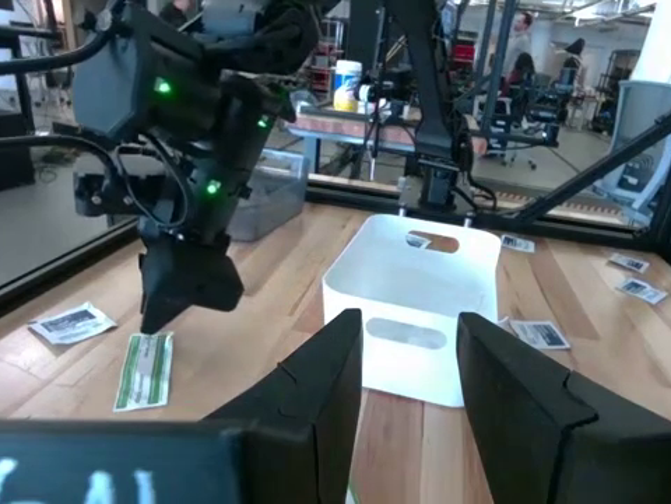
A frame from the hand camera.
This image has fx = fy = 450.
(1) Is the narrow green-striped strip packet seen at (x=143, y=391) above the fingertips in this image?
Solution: No
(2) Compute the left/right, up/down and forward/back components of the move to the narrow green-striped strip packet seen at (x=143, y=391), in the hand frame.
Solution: Left 18.1 cm / down 14.7 cm / forward 17.6 cm
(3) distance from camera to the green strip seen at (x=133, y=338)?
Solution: About 38.0 cm
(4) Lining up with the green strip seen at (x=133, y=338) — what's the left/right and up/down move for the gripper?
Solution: Left 21.7 cm / down 13.8 cm
